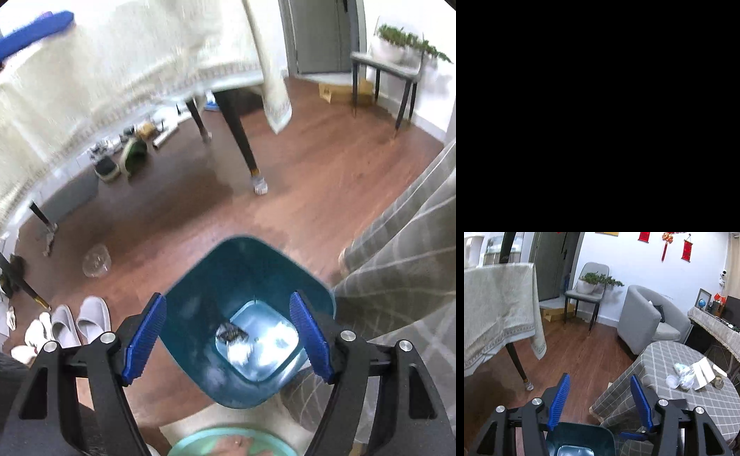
Measure how far the point at x=647, y=451 and the plant @ x=588, y=285 are from each other.
about 1.46 meters
How far back from the lens is the plant @ x=588, y=285?
about 1.35 meters
Next: depth of the grey armchair @ x=646, y=315 minus depth of the bin @ x=579, y=436.
about 0.59 meters
